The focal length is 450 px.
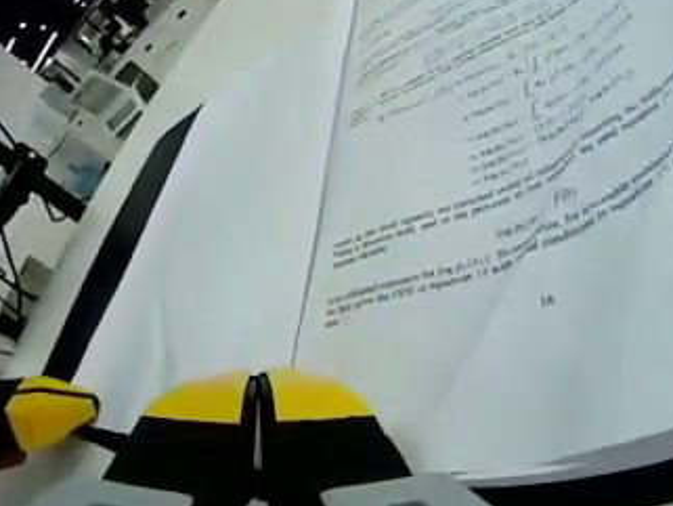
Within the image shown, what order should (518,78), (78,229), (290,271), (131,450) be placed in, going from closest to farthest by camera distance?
(131,450), (518,78), (290,271), (78,229)

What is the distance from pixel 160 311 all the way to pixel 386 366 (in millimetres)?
141

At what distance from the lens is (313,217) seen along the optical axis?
165 mm

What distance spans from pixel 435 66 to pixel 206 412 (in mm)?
147

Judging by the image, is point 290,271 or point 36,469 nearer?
point 290,271

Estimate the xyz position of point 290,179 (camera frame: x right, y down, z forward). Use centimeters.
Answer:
(-2.0, -3.3, 19.4)

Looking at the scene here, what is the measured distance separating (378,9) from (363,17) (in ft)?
0.038

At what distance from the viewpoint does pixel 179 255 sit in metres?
0.232

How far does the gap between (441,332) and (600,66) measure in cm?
8.7

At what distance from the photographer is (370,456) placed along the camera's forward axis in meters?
0.077

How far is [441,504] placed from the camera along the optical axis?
6.1cm

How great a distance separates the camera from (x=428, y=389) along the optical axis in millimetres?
97

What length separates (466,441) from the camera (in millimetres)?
83

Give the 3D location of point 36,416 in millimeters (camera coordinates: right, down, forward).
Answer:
(-145, 91, 177)

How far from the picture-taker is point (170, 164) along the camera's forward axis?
1.194ft

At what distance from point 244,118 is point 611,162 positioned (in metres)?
0.246

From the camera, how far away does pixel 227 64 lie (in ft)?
1.452

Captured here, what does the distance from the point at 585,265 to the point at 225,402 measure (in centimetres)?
8.3

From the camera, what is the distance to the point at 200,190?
0.874 ft

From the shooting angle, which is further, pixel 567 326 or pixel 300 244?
pixel 300 244

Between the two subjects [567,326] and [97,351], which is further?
[97,351]

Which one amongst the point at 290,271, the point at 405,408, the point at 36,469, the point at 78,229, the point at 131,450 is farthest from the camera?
the point at 78,229

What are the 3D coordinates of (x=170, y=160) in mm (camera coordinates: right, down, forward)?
(-149, -82, 375)
